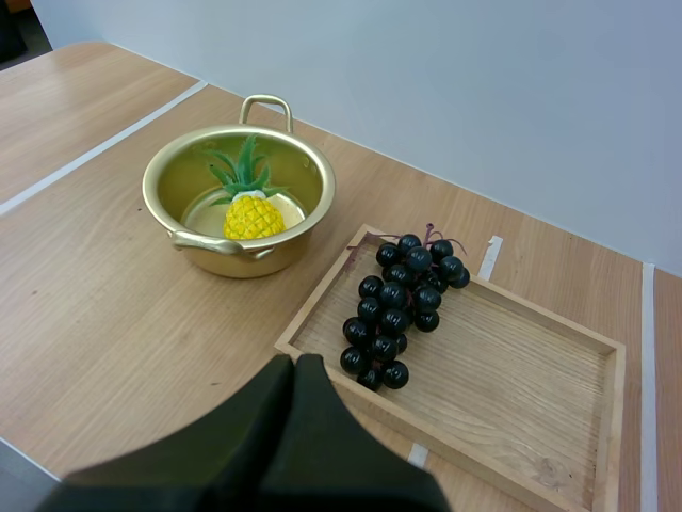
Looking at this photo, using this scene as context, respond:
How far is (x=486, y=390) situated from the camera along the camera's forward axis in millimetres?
335

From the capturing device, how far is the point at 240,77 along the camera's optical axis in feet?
1.826

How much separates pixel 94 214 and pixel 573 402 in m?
0.476

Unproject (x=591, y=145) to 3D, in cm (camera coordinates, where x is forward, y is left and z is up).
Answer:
(40.9, -24.8, 11.4)

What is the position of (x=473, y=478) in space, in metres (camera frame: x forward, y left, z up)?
(0.299, -0.095, -0.159)

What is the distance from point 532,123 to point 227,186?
31.4cm

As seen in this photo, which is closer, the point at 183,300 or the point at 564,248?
the point at 183,300

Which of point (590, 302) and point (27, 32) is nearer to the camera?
point (590, 302)

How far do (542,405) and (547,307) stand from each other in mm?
111

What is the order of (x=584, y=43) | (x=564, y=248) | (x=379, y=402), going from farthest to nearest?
(x=564, y=248) > (x=584, y=43) > (x=379, y=402)

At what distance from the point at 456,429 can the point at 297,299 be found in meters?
0.172

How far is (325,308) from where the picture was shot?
0.366 metres

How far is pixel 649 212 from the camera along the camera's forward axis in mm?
427

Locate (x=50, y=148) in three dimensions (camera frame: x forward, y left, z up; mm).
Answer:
(464, 333, 127)

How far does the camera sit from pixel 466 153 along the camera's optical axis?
479mm

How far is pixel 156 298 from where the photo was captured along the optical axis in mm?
362

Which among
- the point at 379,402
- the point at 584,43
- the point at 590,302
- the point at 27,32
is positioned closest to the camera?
the point at 379,402

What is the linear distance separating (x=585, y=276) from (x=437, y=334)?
0.199 m

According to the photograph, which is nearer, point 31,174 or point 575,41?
point 575,41

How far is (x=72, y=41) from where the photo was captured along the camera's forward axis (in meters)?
0.661

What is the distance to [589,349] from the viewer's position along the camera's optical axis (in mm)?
371

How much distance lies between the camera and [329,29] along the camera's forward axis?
45.4cm

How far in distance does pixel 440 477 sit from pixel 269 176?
0.313m
